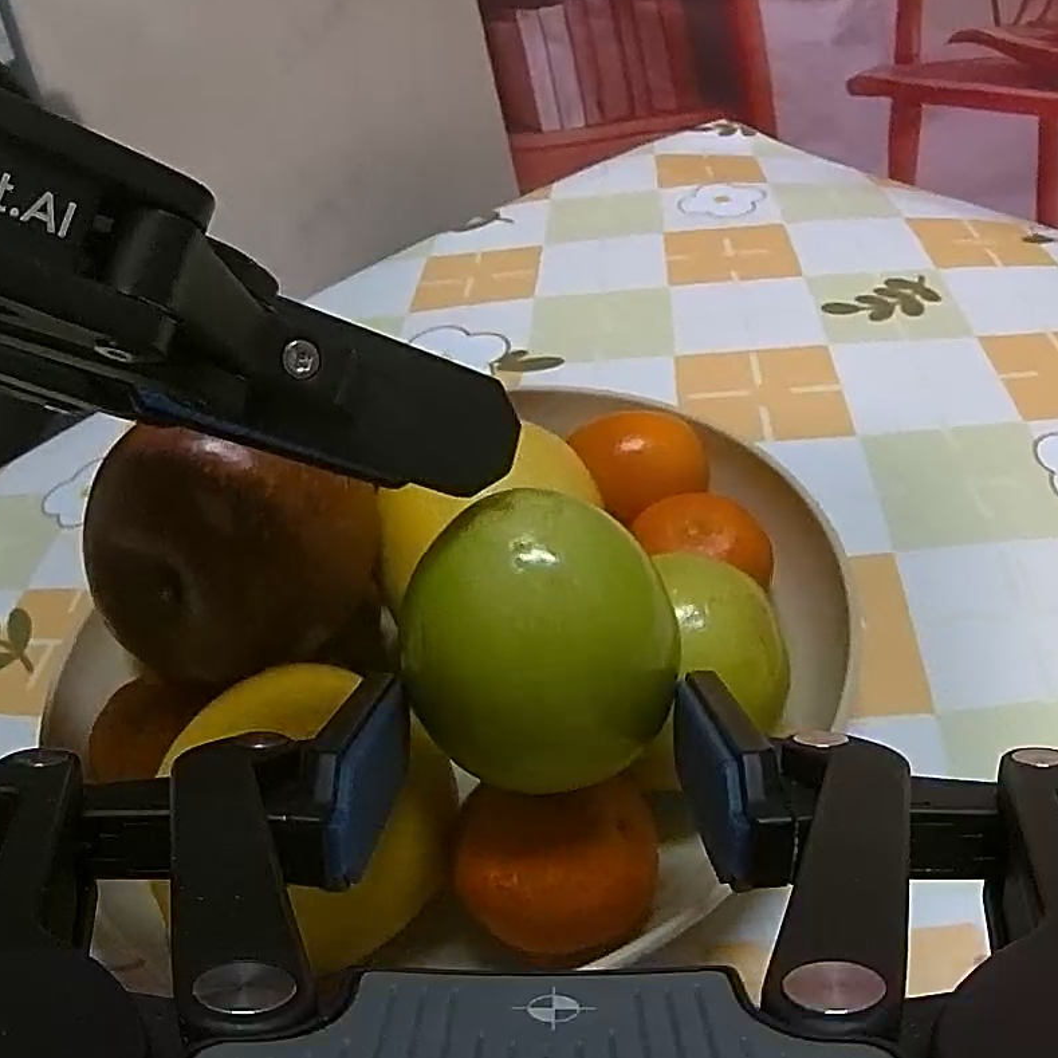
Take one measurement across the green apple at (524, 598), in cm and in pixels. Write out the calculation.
Real size ~ 4.2 cm
Opposite edges: (494, 496), (580, 788)
Apparent size = sqrt((580 - 494)**2 + (788 - 496)**2) = 304 px
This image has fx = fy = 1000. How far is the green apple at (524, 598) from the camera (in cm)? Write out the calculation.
Distance = focal length * real size / apparent size = 1000 * 4.2 / 304 = 13.8 cm
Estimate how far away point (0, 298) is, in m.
0.084
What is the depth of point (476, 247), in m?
0.459
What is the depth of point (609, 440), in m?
0.256
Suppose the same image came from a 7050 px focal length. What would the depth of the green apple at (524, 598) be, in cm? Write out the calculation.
Distance = focal length * real size / apparent size = 7050 * 4.2 / 304 = 97.4 cm
